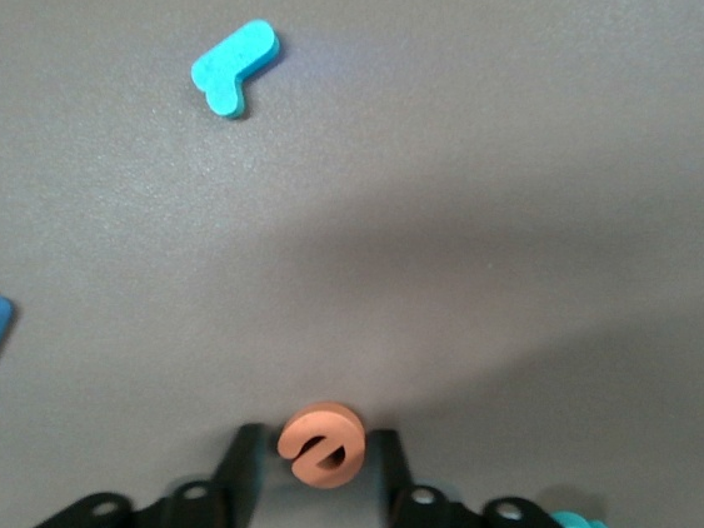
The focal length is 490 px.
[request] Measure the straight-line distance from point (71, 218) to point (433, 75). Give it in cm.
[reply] about 11.6 centimetres
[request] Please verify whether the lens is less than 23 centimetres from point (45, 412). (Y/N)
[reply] Y
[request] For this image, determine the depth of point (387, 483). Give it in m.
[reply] about 0.124 metres
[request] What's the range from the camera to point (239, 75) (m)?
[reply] about 0.134 metres
